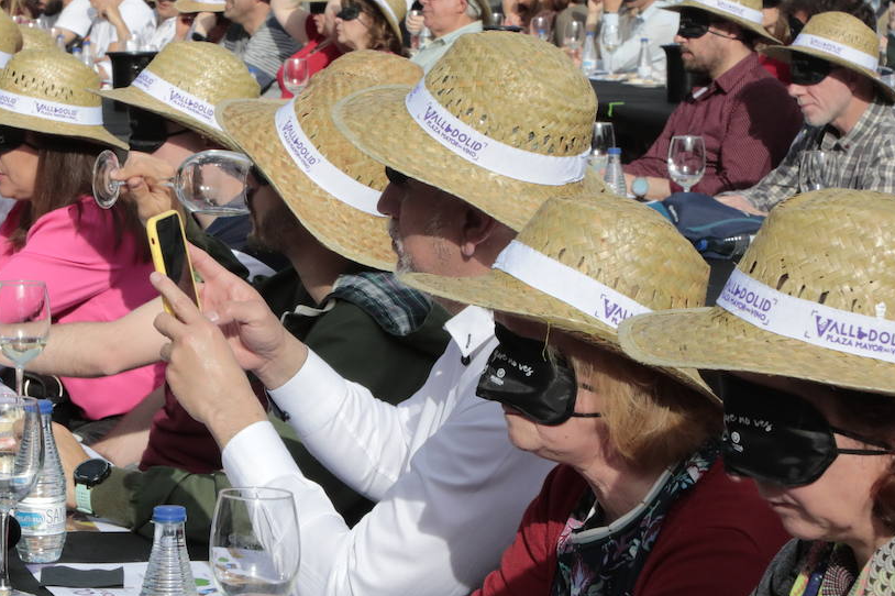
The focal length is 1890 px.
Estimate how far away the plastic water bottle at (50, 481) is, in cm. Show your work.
Edge pixels: (41, 400), (40, 564)
Real span: about 24.5 cm
Apparent span = sqrt((41 - 40)^2 + (564 - 400)^2) = 164 px
Distance from the camera = focal length * real span / apparent span = 1890 * 24.5 / 164 = 282.3 cm
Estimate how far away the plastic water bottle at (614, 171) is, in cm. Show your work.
Edge pixels: (610, 147), (619, 196)
Real span: about 17.9 cm
Apparent span = sqrt((619 - 610)^2 + (196 - 147)^2) = 50 px
Distance from the camera = focal length * real span / apparent span = 1890 * 17.9 / 50 = 676.6 cm
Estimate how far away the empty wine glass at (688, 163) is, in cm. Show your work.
Edge pixels: (686, 134), (686, 192)
Real span: about 20.9 cm
Apparent span = 192 - 134 = 58 px
Distance from the camera = focal length * real span / apparent span = 1890 * 20.9 / 58 = 681.1 cm
